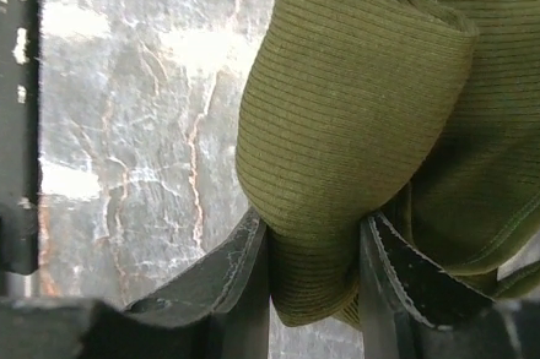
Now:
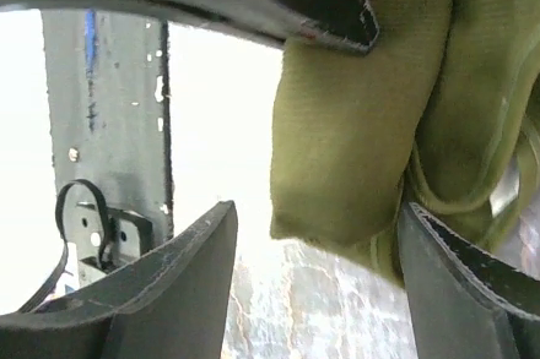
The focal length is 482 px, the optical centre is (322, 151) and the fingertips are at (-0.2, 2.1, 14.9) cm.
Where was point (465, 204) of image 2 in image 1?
[463, 270]
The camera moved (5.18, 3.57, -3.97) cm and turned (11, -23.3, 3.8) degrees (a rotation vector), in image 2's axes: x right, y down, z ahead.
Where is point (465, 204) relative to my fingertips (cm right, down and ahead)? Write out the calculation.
Same point in image 1: (463, 270)
Lens distortion: small
Without the rotation = (463, 270) rotated by (-11, 23.3, -3.8) degrees = (762, 402)
Parallax in x = 762 - 465 = 297 px
Pixels from centre = 762 - 322 = 440 px
Depth = (focal length * move right - pixels from centre * move ahead) / parallax = (482 * 5.18 - 440 * (-3.97)) / 297 = (2496.76 - (-1746.8)) / 297 = 4243.56 / 297 = 14.3 cm
Right of the camera = (x - centre x) * depth / focal length = (465 - 322) * 14.3 / 482 = 4.2 cm
Down from the camera = (y - centre y) * depth / focal length = (204 - 151) * 14.3 / 482 = 1.6 cm
Offset = (right, down, depth) - fingertips = (4.2, 1.6, 14.3) - (-0.2, 2.1, 14.9) = (4.4, -0.5, -0.6) cm
Between the fingers? maybe
